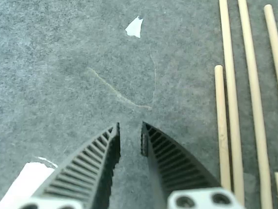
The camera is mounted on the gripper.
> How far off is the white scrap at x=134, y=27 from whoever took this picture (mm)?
178 millimeters
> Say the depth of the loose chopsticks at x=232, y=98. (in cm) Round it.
16 centimeters
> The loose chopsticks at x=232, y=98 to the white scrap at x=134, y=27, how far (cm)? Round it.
9 centimeters
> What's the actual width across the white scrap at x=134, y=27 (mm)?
11 millimeters
